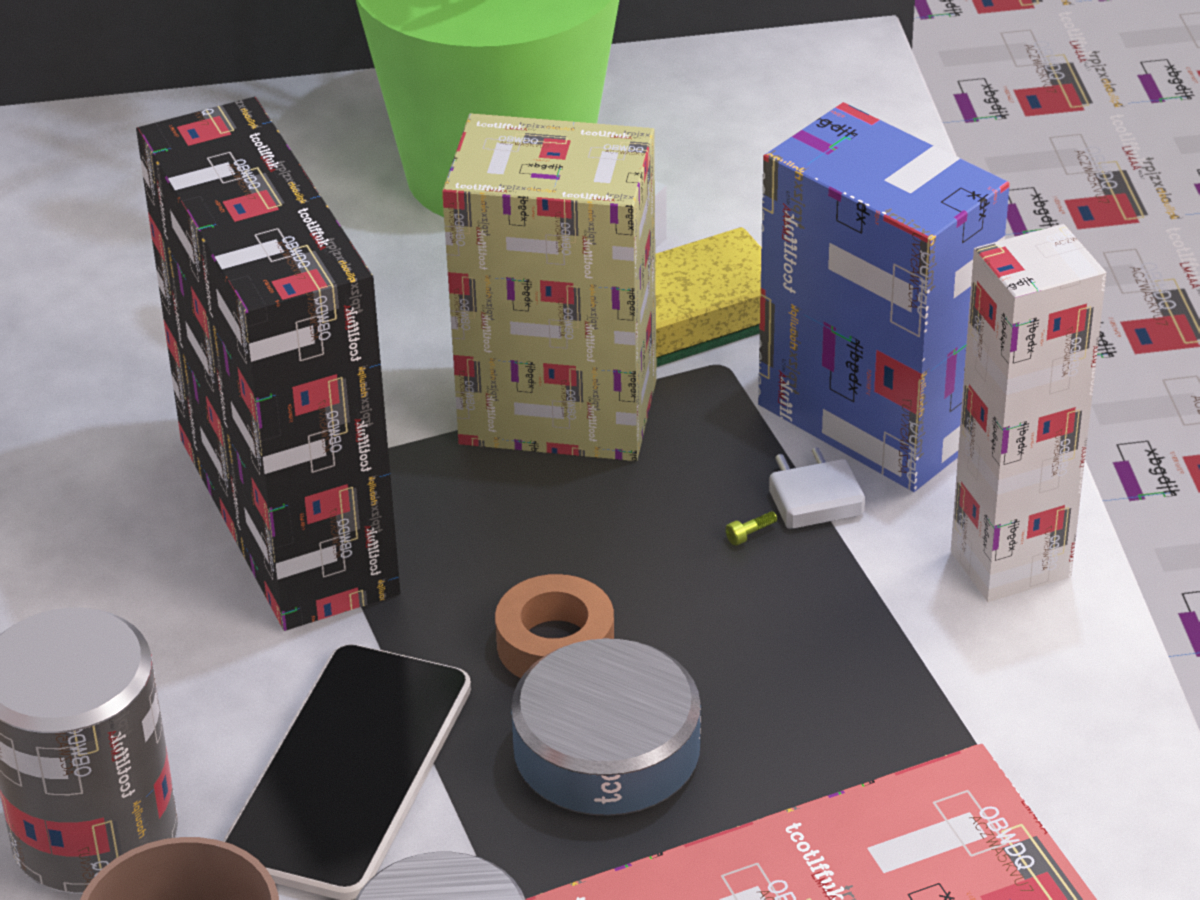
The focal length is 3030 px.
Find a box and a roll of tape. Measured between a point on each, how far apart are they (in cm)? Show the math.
Box: pixel (273, 359), depth ~ 134.1 cm
Roll of tape: pixel (549, 606), depth ~ 144.2 cm
Offset across the image ~ 16.6 cm
Depth offset = 144.2 - 134.1 = 10.1 cm
Total distance = sqrt(offset across the image**2 + depth offset**2) = sqrt(16.6**2 + 10.1**2) = 19.4 cm
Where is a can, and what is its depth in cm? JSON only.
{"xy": [80, 745], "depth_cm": 126.1}
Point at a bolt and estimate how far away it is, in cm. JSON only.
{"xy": [751, 526], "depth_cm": 148.5}
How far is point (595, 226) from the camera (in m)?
1.442
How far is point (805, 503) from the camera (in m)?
1.488
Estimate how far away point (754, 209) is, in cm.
169.7
